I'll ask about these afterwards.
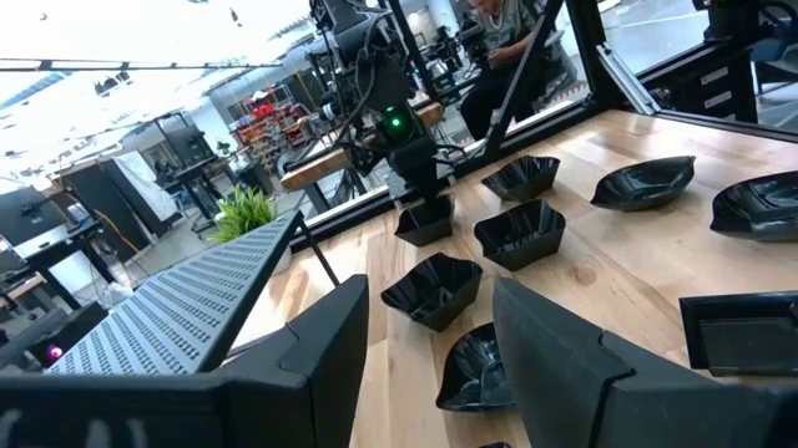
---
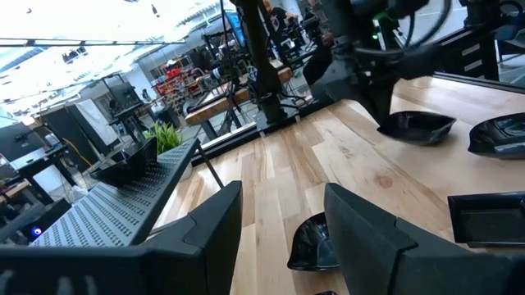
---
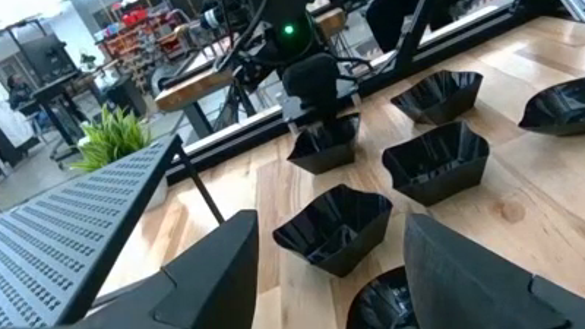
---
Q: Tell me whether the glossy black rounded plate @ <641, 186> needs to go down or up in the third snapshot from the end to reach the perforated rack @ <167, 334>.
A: down
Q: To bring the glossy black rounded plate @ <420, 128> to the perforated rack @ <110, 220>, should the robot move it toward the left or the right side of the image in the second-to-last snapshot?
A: left
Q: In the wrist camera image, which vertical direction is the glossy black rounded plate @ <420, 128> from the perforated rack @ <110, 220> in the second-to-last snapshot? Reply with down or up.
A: up
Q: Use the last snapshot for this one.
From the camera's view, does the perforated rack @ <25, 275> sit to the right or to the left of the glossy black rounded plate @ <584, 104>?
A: left
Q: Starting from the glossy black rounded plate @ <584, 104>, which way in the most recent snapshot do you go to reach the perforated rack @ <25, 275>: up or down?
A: down
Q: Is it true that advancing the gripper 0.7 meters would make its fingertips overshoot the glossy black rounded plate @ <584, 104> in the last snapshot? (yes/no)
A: yes
